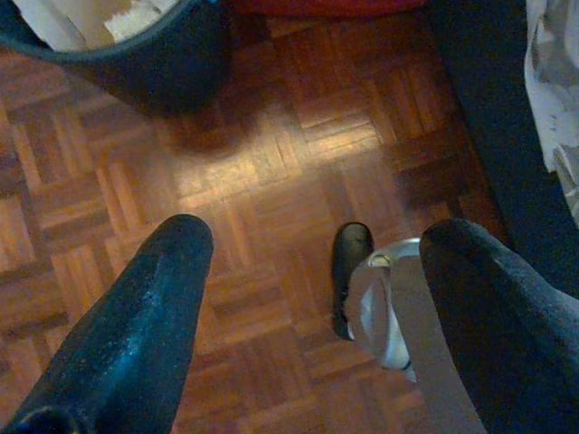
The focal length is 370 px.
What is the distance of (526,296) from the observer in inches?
2.53

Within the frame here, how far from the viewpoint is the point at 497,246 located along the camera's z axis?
0.257ft

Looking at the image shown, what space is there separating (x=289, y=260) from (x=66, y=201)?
0.411 meters

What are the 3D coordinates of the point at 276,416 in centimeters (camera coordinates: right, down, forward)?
(-2.4, 33.7, 62.1)

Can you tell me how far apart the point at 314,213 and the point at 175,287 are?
561 millimetres

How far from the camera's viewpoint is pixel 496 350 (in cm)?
7.0

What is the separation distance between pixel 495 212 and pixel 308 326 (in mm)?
373

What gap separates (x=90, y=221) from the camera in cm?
64.5

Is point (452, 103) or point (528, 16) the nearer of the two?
point (528, 16)

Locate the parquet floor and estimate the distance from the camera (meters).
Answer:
(262, 154), 0.633 meters

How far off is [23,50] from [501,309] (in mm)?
490

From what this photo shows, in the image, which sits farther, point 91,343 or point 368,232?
point 368,232

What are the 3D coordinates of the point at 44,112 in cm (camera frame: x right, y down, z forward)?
(-44.4, -19.1, 65.8)

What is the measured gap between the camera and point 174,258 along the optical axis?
0.247ft

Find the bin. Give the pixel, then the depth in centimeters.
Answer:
(136, 55), 36.9 centimeters

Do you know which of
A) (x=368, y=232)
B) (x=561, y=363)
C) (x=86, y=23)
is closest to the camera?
(x=561, y=363)

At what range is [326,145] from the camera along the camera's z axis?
24.81 inches

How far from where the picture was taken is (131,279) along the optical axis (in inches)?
2.65

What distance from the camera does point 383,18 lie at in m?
0.629
